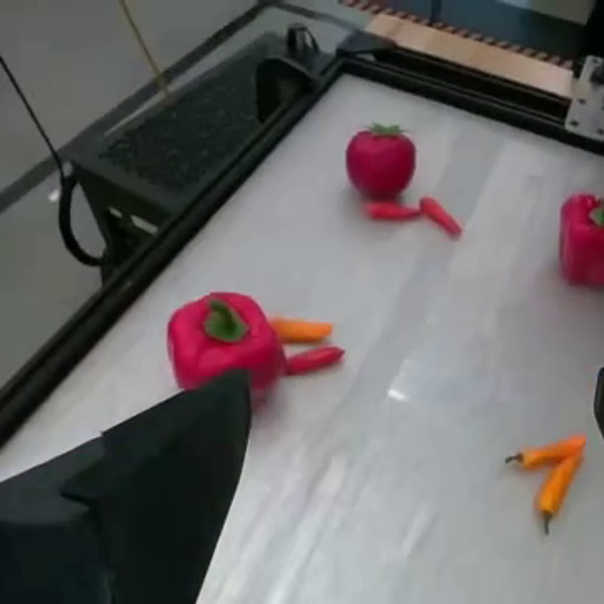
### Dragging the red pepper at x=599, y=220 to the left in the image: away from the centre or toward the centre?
Toward the centre

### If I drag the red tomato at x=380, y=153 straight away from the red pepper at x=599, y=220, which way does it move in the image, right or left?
Left

